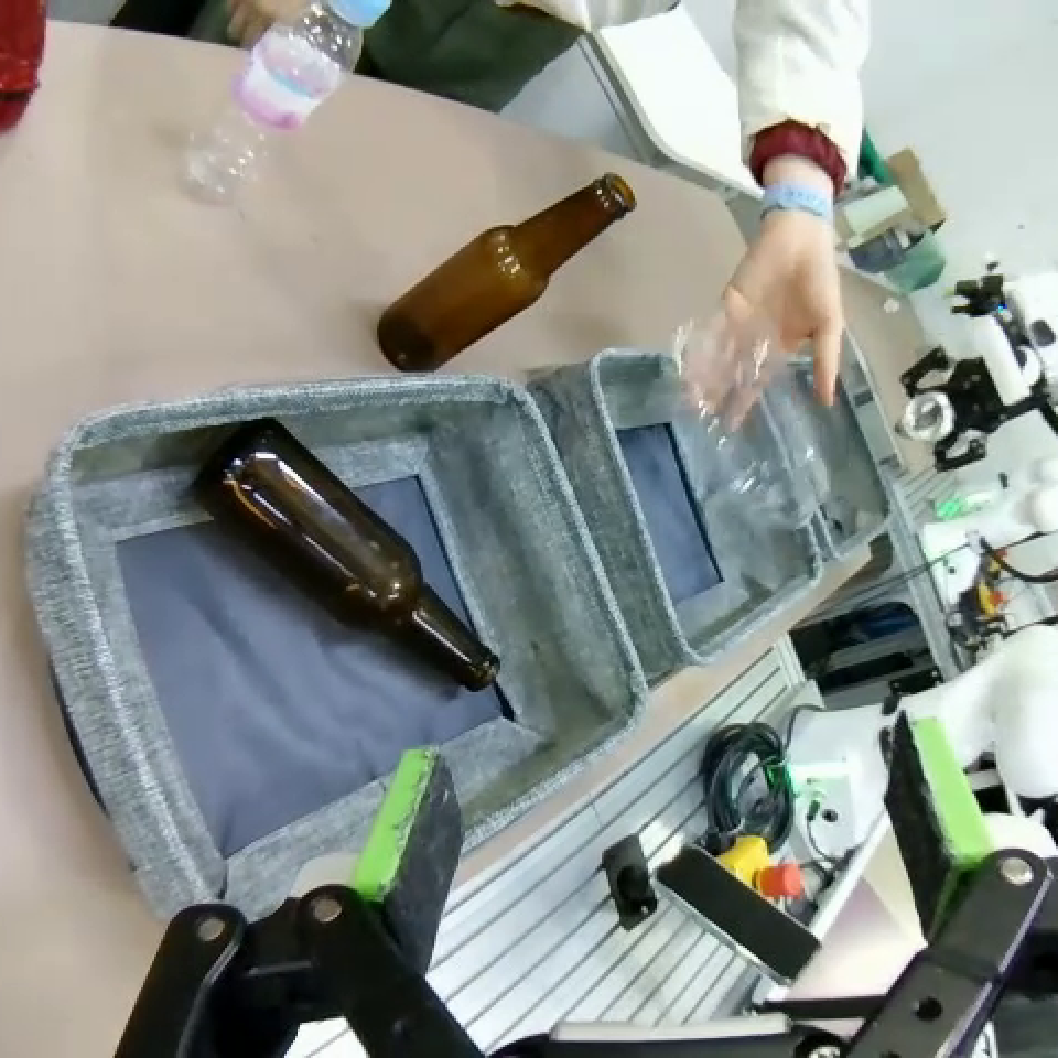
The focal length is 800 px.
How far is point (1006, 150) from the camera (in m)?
2.606
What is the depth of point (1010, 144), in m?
2.586
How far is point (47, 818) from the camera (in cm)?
28.3
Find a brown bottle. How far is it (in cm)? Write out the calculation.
Pixel: (499, 274)
Opposite edges: (481, 233), (530, 304)
Apparent size = sqrt((530 - 481)^2 + (304 - 233)^2) = 86 px
Actual size: about 5.1 cm
Depth = focal length * actual size / apparent size = 800 * 5.1 / 86 = 47.4 cm
